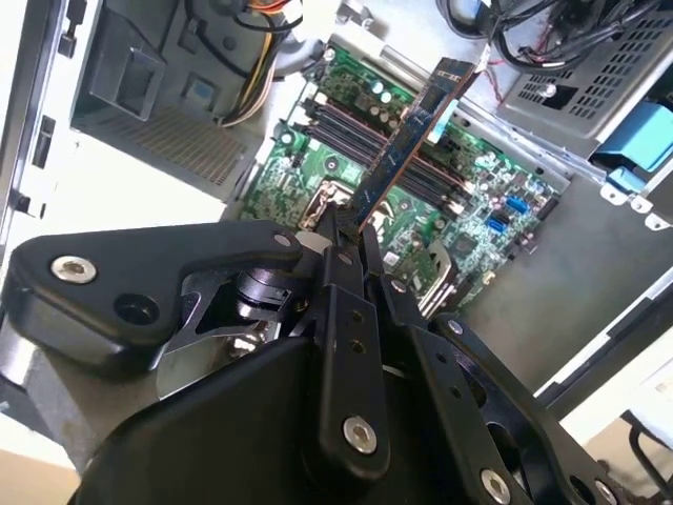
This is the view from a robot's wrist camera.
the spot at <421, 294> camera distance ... 341 millimetres.
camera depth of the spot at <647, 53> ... 215 millimetres.
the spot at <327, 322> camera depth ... 86 millimetres.
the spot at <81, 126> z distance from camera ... 203 millimetres.
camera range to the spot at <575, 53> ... 255 millimetres.
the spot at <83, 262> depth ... 70 millimetres.
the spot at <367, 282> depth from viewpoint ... 130 millimetres.
